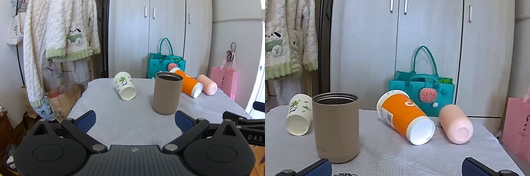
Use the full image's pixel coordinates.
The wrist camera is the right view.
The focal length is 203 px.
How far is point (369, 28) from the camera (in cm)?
95.0
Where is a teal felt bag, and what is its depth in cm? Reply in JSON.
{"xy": [422, 91], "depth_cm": 84.3}
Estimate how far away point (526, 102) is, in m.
0.802
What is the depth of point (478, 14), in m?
0.937
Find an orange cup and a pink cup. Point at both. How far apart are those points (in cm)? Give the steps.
Orange cup: at (406, 116), depth: about 39.3 cm
Pink cup: at (456, 124), depth: about 39.0 cm
Offset across the image: about 10.1 cm
Depth offset = 39.3 - 39.0 = 0.3 cm
Straight-line distance = sqrt(offset across the image^2 + depth offset^2) = sqrt(10.1^2 + 0.3^2) = 10.1 cm
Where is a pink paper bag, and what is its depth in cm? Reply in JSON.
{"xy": [527, 129], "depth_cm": 77.6}
